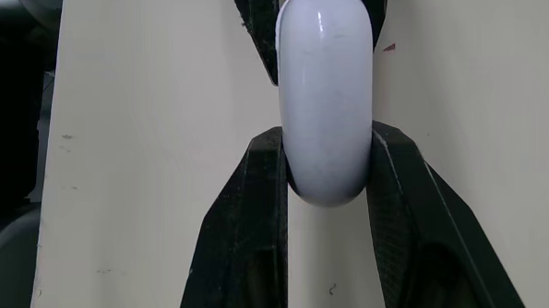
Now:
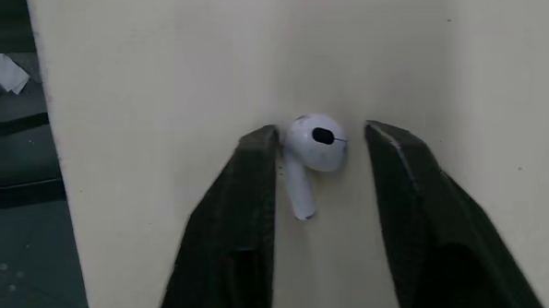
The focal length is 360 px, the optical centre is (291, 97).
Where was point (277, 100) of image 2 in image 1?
out of view
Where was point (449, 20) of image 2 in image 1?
out of view
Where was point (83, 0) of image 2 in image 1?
out of view
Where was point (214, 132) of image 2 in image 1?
out of view
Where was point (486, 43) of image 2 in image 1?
out of view
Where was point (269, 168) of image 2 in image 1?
on the gripper
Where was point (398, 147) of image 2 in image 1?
on the gripper
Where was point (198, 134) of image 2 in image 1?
out of view
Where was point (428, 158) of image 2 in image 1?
on the gripper
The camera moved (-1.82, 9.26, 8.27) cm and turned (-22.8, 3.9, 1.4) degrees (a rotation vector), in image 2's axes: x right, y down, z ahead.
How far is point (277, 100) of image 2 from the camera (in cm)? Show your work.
In image 1: out of view, so can't triangulate
Depth by eye ≈ 10.6 cm
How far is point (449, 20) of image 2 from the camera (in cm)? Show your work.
In image 1: out of view, so can't triangulate
Depth by eye ≈ 10.7 cm
